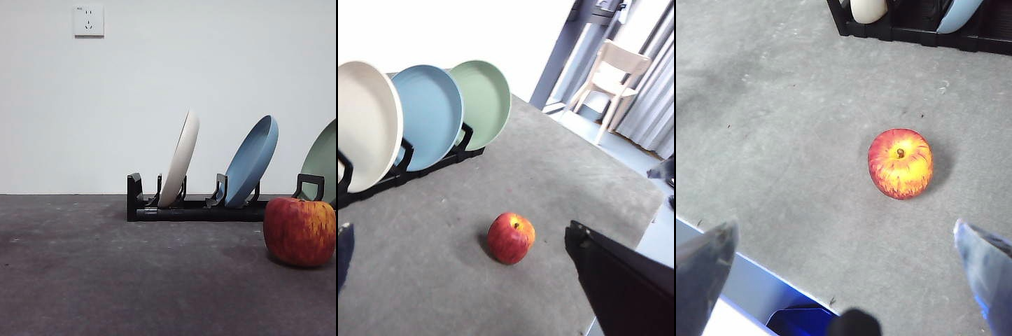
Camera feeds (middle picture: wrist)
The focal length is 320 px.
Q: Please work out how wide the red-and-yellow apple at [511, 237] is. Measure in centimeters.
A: about 6.8 centimeters
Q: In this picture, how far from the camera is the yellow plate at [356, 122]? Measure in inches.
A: about 20.9 inches
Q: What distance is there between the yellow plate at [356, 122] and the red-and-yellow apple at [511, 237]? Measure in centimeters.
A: about 31.2 centimeters
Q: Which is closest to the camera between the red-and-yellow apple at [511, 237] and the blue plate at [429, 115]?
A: the red-and-yellow apple
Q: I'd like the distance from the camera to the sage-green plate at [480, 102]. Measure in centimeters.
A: about 70.1 centimeters
